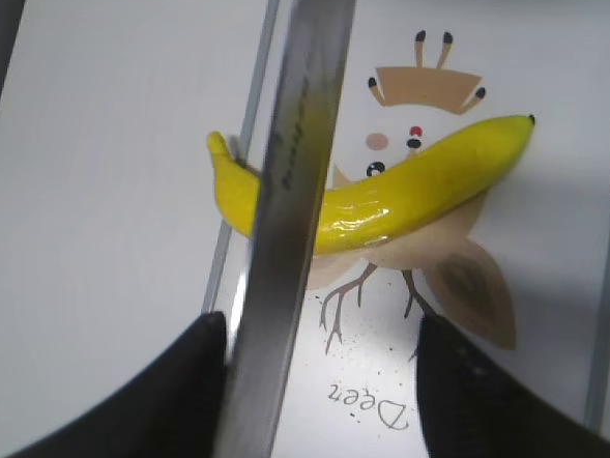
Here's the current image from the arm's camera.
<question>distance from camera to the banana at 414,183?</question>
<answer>Roughly 0.254 meters</answer>
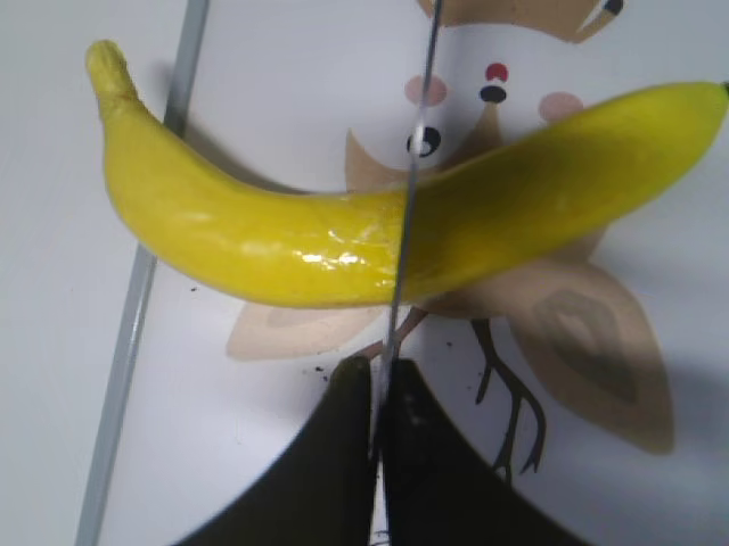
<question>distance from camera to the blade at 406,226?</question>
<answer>Roughly 0.131 meters</answer>
